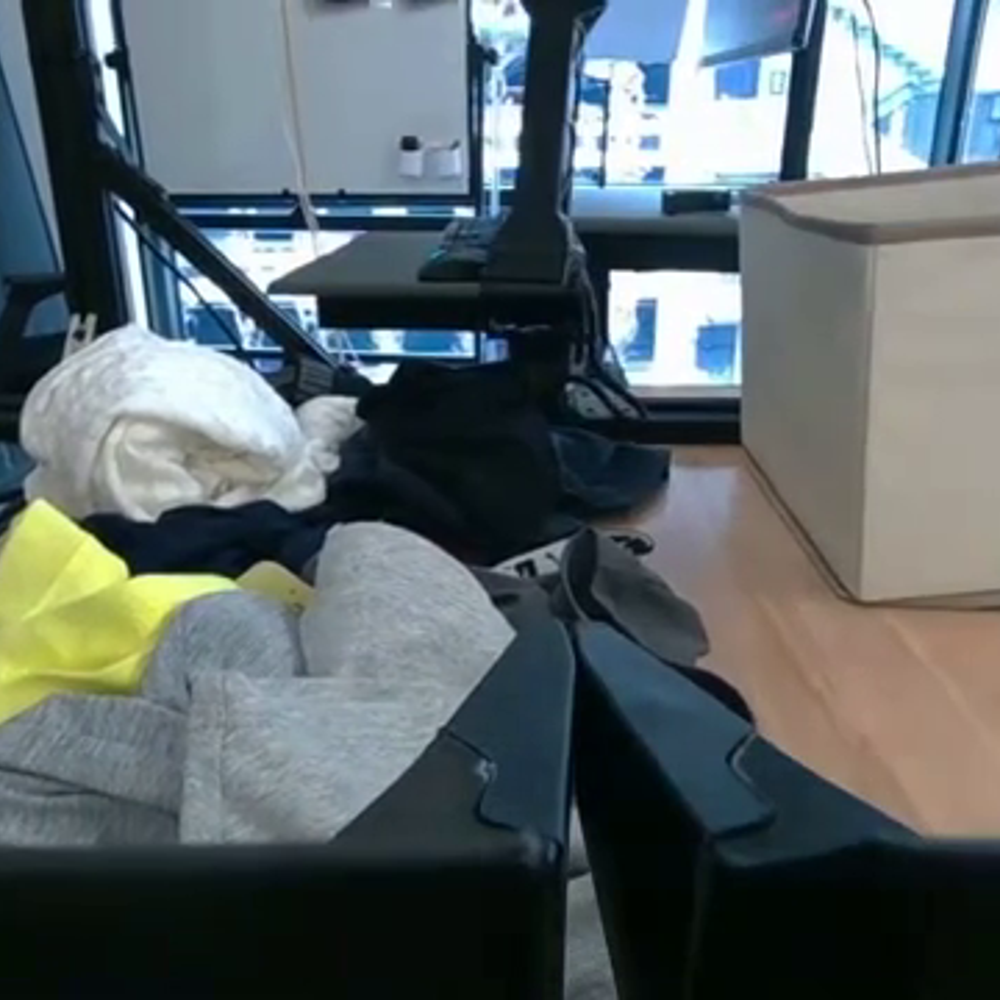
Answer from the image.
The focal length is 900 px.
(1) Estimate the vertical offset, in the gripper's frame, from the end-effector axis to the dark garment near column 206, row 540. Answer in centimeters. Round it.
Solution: down: 11
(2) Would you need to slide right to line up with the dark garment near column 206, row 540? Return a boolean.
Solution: false
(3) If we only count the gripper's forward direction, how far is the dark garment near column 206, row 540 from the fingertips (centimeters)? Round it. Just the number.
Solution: 30
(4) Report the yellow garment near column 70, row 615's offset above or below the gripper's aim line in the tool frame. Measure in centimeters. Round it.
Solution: down: 7
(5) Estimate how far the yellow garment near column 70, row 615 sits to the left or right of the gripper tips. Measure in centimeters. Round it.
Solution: left: 14
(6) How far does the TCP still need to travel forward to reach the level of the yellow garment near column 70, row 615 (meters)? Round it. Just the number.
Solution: 0.14
